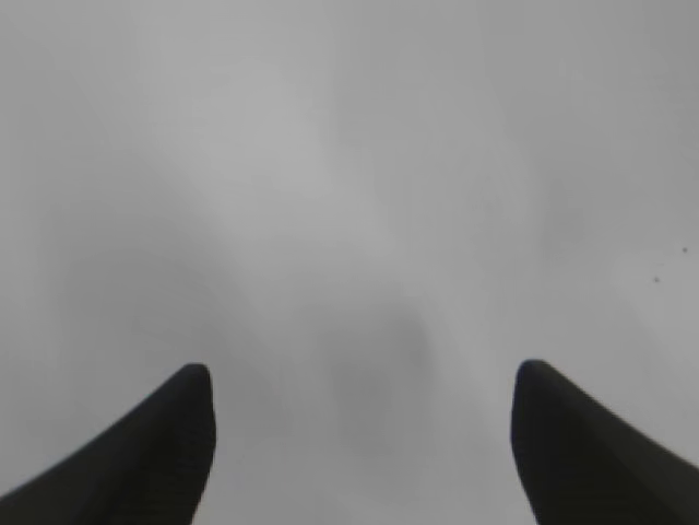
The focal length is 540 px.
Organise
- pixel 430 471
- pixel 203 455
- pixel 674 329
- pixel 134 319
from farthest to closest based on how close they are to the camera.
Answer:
pixel 134 319 > pixel 430 471 > pixel 674 329 > pixel 203 455

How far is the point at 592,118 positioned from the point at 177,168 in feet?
0.505

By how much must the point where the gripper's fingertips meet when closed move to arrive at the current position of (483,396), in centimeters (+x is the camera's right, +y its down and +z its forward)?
(3.9, 1.2, 4.7)

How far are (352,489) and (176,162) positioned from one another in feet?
0.464

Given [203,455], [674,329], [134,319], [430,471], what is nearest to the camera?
[203,455]

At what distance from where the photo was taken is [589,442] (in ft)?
0.282

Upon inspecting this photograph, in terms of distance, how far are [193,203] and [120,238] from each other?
41 mm

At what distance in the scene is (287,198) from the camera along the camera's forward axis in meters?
0.198

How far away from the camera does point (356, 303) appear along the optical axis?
18.6cm

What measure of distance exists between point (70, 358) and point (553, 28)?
0.232m

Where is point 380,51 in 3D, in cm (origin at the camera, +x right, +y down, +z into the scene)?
(1.1, -6.6, 18.4)

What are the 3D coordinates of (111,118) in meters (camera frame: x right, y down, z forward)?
(-0.103, -0.055, 0.235)

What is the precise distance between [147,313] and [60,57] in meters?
0.127

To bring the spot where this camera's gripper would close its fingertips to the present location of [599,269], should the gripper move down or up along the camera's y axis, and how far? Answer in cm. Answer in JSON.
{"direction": "up", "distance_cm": 2.8}

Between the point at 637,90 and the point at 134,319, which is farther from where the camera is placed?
the point at 134,319

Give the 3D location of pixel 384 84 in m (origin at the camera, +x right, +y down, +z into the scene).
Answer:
(0.012, -0.054, 0.183)

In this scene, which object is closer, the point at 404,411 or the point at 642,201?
the point at 642,201

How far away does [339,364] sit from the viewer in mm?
188

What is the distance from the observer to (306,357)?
19.3 cm

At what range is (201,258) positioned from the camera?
213 mm

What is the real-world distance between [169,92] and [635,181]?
0.175 meters

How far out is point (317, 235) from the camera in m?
0.193

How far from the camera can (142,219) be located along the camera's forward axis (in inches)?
8.91

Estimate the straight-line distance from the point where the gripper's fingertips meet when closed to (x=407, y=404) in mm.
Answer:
62

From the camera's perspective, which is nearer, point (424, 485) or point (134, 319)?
point (424, 485)

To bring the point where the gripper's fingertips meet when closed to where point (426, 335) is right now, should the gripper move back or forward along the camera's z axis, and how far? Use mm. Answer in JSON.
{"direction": "forward", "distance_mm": 55}

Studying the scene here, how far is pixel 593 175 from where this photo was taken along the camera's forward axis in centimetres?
15.6
